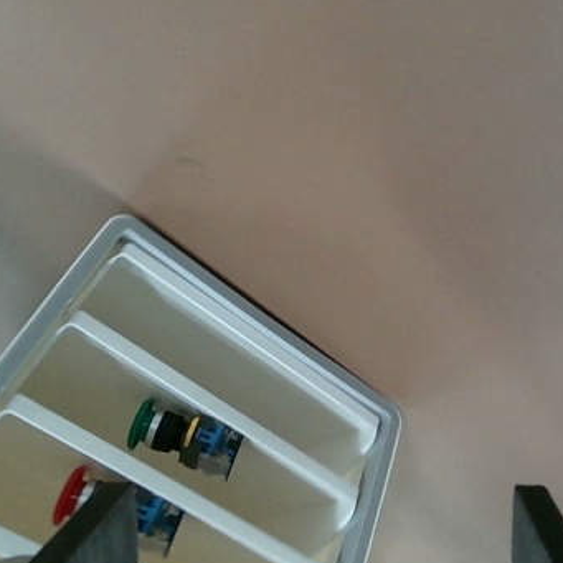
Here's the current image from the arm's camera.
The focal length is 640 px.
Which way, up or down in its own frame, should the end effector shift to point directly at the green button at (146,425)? down
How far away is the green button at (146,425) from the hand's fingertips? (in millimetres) 327 mm
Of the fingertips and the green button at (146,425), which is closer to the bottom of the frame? the fingertips
